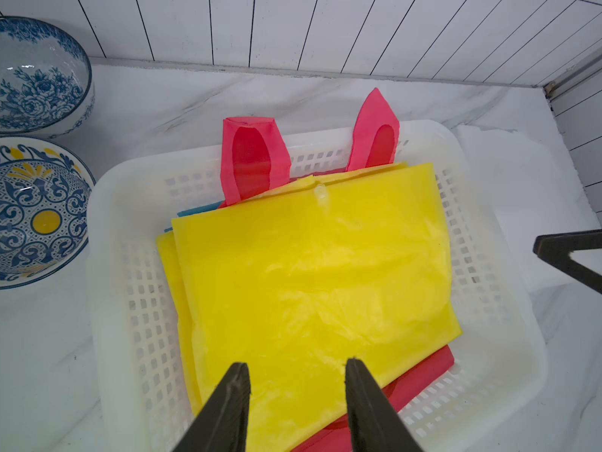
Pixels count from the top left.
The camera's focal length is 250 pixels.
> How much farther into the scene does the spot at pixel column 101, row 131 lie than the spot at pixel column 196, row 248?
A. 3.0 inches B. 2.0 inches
A
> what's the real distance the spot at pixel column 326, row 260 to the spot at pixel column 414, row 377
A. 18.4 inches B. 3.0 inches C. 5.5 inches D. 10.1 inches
C
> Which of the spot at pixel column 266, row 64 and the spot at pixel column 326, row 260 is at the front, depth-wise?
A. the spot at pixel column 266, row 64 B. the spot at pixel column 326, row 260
B
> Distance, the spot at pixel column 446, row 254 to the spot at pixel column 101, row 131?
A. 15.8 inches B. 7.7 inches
A
